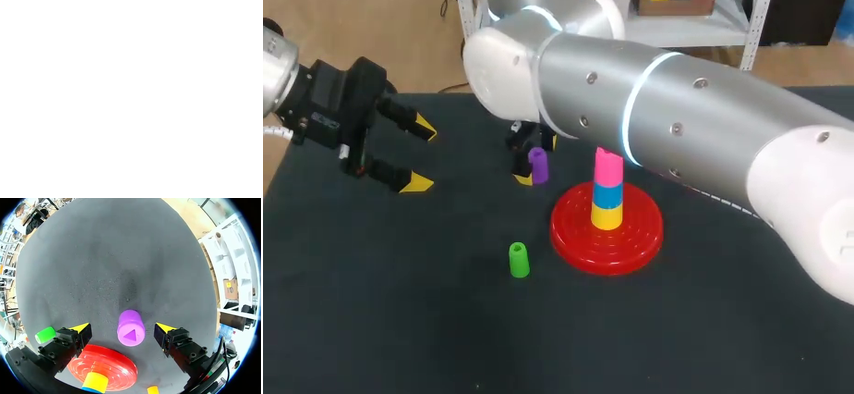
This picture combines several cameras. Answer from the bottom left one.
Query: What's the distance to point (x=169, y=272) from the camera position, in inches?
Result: 5.2
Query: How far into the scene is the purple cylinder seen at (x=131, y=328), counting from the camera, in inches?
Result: 3.3
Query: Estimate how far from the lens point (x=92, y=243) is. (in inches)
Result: 5.0
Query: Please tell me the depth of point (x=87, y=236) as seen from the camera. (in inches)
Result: 4.9
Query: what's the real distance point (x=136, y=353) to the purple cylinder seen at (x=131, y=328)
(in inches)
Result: 3.7
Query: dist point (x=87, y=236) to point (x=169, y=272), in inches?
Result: 6.5
